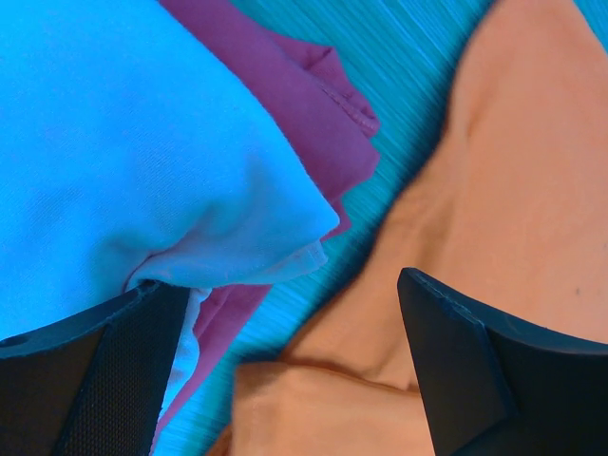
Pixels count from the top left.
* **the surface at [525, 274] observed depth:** 24.0 centimetres
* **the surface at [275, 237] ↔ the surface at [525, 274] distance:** 18.8 centimetres
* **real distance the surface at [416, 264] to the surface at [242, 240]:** 11.4 centimetres
